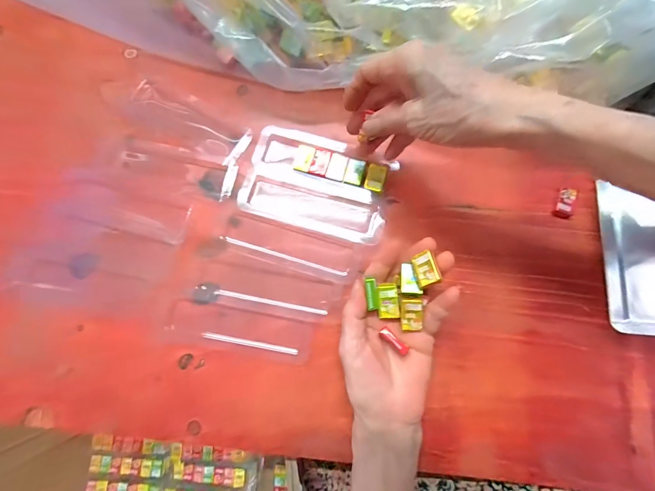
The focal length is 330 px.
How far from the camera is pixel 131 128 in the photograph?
1.116 ft

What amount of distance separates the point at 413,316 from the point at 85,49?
0.446m

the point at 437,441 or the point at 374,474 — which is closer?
the point at 374,474

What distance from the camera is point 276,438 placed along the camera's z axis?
277mm

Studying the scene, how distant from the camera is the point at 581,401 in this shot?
0.926 ft

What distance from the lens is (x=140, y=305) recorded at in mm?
302

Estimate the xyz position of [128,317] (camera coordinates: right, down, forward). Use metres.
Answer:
(-0.184, 0.067, 0.302)

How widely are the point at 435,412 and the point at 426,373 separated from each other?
0.048 meters

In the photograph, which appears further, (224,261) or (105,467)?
(105,467)

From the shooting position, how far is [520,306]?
0.989ft

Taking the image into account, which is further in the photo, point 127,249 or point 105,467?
point 105,467

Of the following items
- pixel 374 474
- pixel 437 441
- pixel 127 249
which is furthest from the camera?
pixel 127 249

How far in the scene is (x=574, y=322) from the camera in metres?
0.295

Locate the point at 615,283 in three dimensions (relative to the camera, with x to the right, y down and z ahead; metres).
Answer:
(0.242, 0.032, 0.276)

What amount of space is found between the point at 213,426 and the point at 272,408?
0.053 metres

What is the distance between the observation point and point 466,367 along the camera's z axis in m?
0.286

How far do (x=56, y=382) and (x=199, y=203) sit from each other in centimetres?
20.5

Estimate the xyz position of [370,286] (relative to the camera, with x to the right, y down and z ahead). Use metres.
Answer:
(0.033, 0.032, 0.253)

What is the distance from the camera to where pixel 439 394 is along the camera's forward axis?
277 millimetres

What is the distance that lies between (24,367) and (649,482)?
0.541 meters

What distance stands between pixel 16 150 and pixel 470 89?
1.399ft

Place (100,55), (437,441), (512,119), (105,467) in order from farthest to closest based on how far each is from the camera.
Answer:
(105,467) > (100,55) > (437,441) > (512,119)

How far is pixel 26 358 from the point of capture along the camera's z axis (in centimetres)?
30.0
